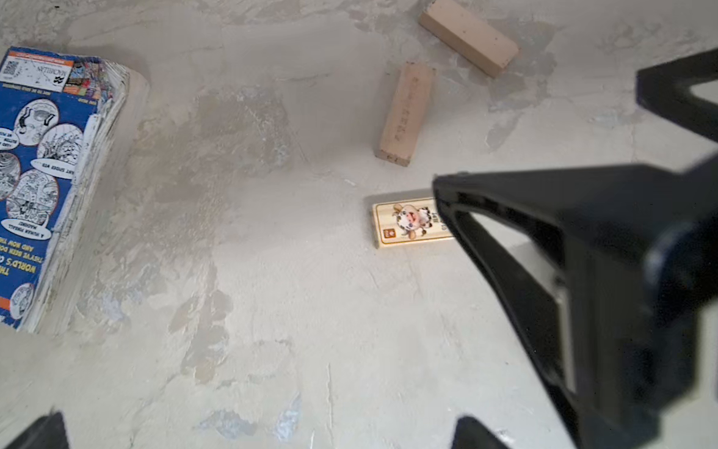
Question: Which has more distance from the camera: the point at (580, 13) or the book at (19, 184)?
(A) the point at (580, 13)
(B) the book at (19, 184)
Answer: A

Question: Judging by depth only, is the printed block at (409, 221) nearer to the viewer than the point at (616, 418)?
(A) Yes
(B) No
Answer: B

Question: the camera and the point at (691, 83) more than 320 mm apart?
(A) Yes
(B) No
Answer: B

Question: Report the point-to-point distance between the printed block at (409, 221) and the book at (19, 184).
(A) 127 mm
(B) 289 mm
(C) 191 mm
(D) 437 mm
Answer: B

